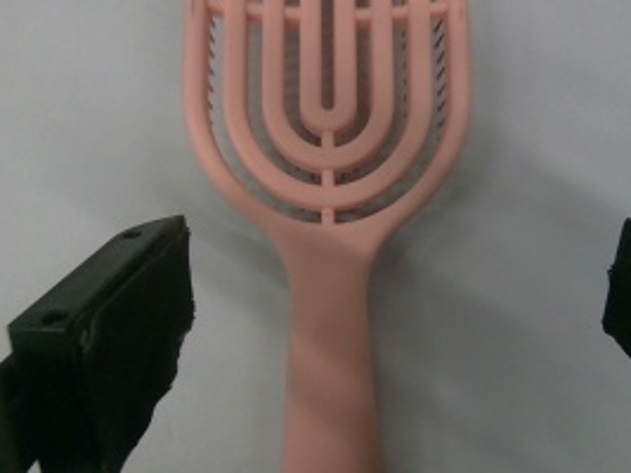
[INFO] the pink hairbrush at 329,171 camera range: 5.2 in
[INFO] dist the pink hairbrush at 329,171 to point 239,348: 2.4 in
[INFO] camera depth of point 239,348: 6.2 in
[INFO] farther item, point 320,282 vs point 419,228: point 419,228
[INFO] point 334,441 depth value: 5.1 in
